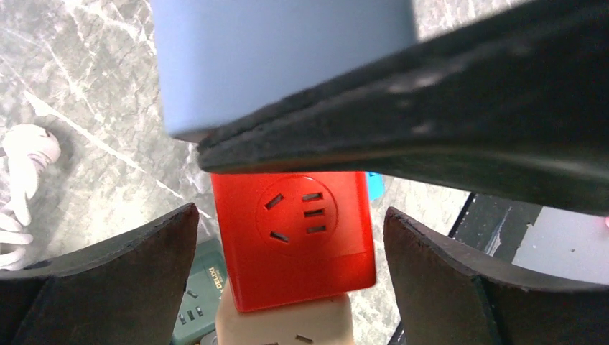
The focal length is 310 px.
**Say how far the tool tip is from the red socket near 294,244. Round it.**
0.03 m

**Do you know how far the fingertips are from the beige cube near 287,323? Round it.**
0.05 m

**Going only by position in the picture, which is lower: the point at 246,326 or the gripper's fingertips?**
the point at 246,326

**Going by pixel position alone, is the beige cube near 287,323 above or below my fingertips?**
below

